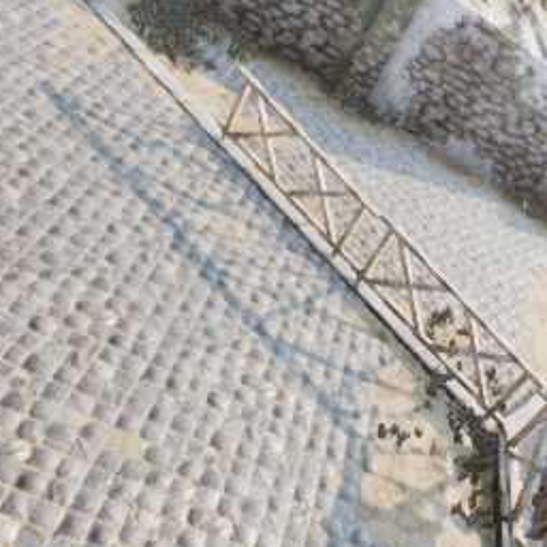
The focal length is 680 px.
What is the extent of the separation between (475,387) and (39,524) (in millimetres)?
6035

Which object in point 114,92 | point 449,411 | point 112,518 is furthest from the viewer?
point 114,92

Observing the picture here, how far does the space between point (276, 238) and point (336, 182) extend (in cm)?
262

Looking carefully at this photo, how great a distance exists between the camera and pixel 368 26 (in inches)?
593

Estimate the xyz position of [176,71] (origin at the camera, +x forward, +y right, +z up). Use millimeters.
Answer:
(13385, -1575, 3582)

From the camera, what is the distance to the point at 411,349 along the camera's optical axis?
397 inches

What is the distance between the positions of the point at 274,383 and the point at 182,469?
1788 millimetres

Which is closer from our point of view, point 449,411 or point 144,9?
point 449,411

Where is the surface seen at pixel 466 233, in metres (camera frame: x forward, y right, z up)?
(13.73, 4.05, 0.80)

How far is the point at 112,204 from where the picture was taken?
9.89 m

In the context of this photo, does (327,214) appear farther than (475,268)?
No

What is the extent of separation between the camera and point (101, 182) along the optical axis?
1014cm

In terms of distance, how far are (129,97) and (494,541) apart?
29.2 feet

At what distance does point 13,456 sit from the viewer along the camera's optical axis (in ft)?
22.0

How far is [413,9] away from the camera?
1455 centimetres

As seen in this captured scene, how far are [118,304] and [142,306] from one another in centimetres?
27

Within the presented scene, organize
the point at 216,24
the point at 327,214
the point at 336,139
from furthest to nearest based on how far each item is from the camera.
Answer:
the point at 216,24, the point at 336,139, the point at 327,214

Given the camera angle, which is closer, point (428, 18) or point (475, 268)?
point (475, 268)

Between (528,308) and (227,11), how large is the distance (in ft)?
29.7

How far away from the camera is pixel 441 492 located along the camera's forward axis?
325 inches

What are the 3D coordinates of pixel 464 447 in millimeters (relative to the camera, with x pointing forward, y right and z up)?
(9026, 2682, -2434)

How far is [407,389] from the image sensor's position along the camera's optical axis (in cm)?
945

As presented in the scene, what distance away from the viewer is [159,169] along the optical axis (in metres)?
10.9
